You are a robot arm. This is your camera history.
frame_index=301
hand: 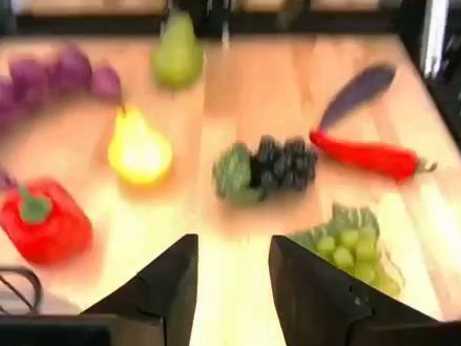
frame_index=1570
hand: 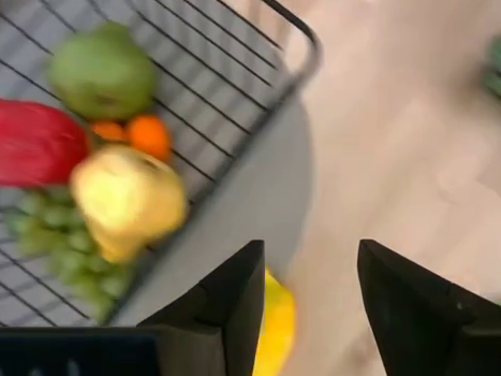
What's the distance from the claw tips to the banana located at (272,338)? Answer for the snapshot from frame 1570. 9 in
